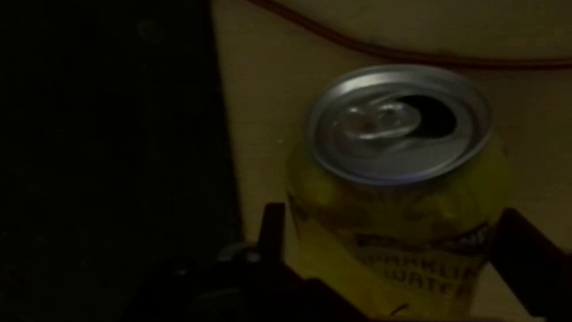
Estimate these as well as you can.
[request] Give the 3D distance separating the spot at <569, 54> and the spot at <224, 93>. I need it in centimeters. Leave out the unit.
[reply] 11.6
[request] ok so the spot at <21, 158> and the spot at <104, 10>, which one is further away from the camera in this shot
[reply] spot at <21, 158>
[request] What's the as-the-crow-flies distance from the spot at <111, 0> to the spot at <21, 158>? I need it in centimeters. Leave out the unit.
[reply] 9.6
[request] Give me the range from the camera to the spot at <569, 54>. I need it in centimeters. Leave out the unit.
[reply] 13.2
